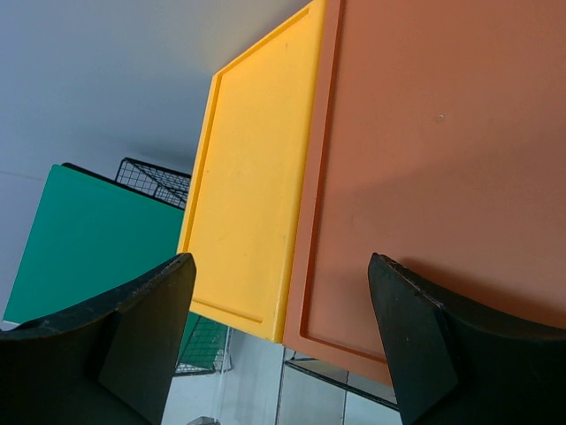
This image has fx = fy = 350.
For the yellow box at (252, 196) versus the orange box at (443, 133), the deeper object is the yellow box.
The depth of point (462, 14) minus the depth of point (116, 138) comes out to -0.376 m.
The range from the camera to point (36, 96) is 0.428 m.
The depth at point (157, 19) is 0.285 m.
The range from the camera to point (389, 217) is 0.160 m.
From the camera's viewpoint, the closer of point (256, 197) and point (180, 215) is point (256, 197).
